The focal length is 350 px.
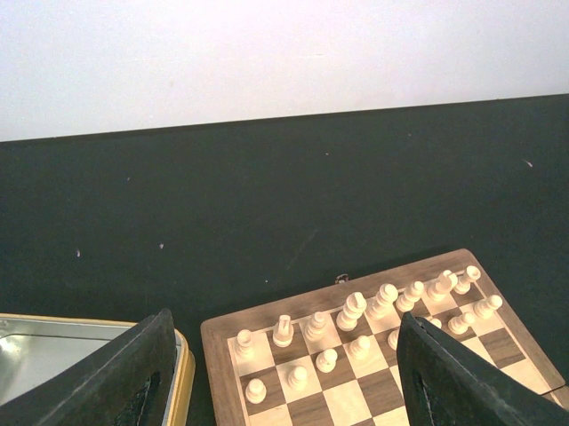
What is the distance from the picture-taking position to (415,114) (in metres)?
0.556

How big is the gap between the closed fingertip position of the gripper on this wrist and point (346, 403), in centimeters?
21.8

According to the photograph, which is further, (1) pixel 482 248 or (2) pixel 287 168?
(2) pixel 287 168

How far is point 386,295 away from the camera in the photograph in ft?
0.935

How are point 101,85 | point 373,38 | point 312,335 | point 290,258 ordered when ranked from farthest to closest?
1. point 373,38
2. point 101,85
3. point 290,258
4. point 312,335

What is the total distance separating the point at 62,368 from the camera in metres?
0.300

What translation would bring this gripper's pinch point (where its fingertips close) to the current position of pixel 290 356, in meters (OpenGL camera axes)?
(0.003, -0.086, -0.198)

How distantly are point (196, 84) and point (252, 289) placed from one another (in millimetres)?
297

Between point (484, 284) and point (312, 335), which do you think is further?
point (484, 284)

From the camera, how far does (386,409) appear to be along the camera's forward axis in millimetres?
273

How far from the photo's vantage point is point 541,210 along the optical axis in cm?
44.7

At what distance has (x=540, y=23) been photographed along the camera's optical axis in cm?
52.3

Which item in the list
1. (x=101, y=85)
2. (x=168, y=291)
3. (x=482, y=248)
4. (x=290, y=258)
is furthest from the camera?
(x=101, y=85)

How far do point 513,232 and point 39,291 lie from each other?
0.530m

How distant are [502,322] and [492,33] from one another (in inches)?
17.18

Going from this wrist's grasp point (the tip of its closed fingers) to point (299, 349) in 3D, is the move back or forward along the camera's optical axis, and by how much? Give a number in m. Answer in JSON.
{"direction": "forward", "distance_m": 0.202}

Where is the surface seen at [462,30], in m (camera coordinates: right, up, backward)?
(0.258, 0.270, -0.502)

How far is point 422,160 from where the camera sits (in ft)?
1.608

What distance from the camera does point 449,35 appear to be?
0.504 metres

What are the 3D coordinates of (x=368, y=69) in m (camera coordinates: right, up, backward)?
(0.124, 0.220, -0.521)

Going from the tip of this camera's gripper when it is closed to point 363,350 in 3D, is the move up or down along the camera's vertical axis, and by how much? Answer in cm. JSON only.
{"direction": "down", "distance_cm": 7.8}

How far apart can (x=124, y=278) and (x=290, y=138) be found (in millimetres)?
286

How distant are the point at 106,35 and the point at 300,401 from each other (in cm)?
44.0

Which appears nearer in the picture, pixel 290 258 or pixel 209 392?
pixel 209 392

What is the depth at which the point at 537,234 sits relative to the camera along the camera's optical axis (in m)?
0.423

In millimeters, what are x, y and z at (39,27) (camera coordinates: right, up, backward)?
(-273, 208, -382)
